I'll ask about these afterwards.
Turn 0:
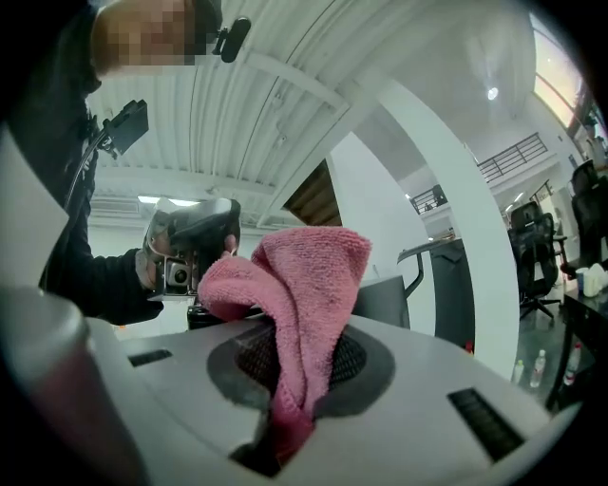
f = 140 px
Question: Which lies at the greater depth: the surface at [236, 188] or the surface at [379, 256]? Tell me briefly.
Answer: The surface at [236, 188] is the farther one.

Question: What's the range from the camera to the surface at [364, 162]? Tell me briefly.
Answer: The camera is 7.1 feet from the surface at [364, 162].

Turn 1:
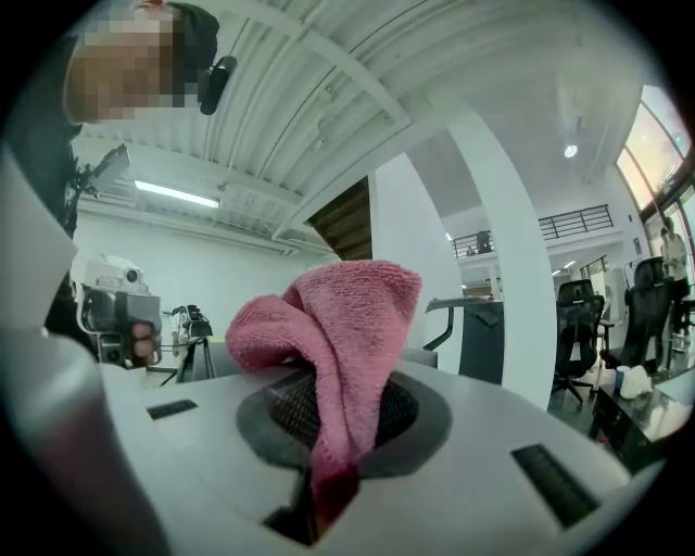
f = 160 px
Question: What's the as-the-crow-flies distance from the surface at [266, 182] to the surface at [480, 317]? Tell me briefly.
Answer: It's about 8.7 feet.

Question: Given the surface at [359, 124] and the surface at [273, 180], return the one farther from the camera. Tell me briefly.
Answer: The surface at [273, 180], I'd say.

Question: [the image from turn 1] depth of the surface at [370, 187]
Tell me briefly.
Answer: Depth: 5.0 feet.

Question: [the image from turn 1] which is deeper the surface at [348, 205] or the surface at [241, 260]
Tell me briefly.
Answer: The surface at [241, 260] is farther.

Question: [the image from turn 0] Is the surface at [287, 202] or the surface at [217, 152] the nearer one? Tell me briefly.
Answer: That's the surface at [217, 152].

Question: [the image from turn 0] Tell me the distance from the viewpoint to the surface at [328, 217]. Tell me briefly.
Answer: Close to 9.1 feet.

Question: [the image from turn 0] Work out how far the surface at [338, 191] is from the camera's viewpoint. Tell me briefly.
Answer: The surface at [338, 191] sits about 4.8 feet away.

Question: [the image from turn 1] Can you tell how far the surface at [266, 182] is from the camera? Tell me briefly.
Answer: 6.2 feet from the camera.

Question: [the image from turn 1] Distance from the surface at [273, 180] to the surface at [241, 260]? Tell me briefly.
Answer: I'd say 5.9 feet.

